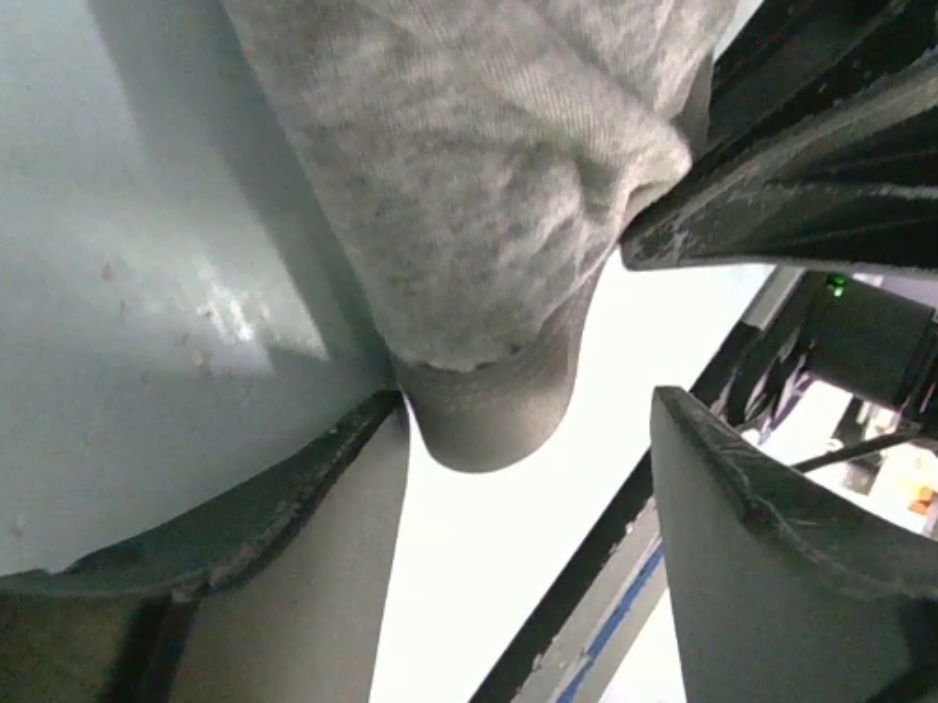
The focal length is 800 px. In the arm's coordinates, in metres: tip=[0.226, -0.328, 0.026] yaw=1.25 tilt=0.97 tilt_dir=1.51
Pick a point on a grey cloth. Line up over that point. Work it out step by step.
Grey cloth: pixel (481, 2)
Where the gripper would land: (520, 404)
Error right in the image: about -0.018 m
Error up in the image: about 0.080 m
Image right, in the arm's axes = (cos(yaw), sin(yaw)) = (cos(1.25), sin(1.25)) = (0.315, 0.949)
Image up, in the arm's axes = (-sin(yaw), cos(yaw)) = (-0.949, 0.315)
Move = error right * image right + error up * image up = -0.018 * (0.315, 0.949) + 0.080 * (-0.949, 0.315) = (-0.082, 0.008) m
Goal = tip + move = (0.226, -0.328) + (-0.082, 0.008) = (0.144, -0.320) m
Length of the move = sqrt((-0.082)^2 + 0.008^2) = 0.082 m
Already lined up (within 0.02 m)? 0.082 >= 0.02, so no
